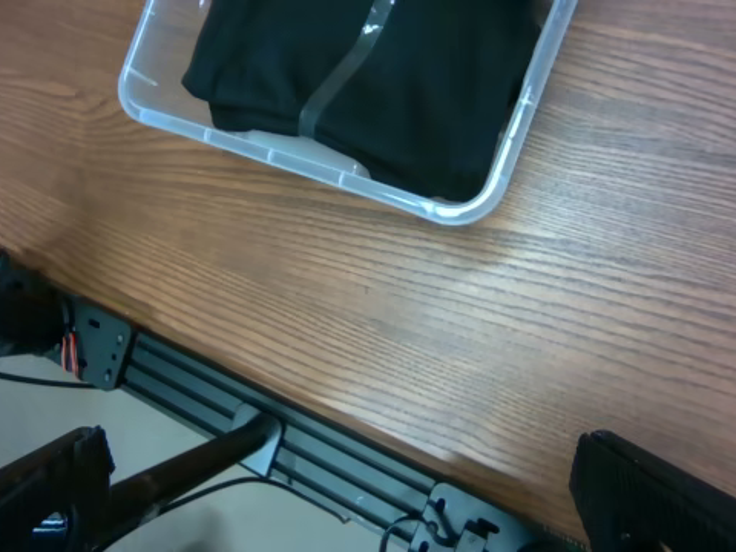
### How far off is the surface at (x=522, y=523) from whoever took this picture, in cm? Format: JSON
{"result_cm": 32.3}

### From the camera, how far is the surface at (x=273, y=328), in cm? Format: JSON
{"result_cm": 44.7}

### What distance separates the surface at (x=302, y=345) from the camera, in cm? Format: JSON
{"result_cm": 43.8}

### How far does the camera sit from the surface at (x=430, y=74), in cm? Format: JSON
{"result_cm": 30.1}

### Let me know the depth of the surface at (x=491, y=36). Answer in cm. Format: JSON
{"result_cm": 29.3}

